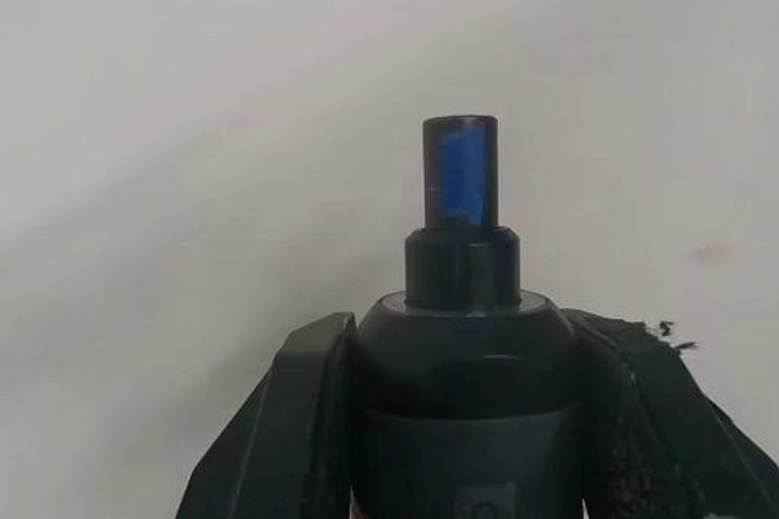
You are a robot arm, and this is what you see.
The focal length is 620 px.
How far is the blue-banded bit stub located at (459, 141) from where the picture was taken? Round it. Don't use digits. Eight centimetres
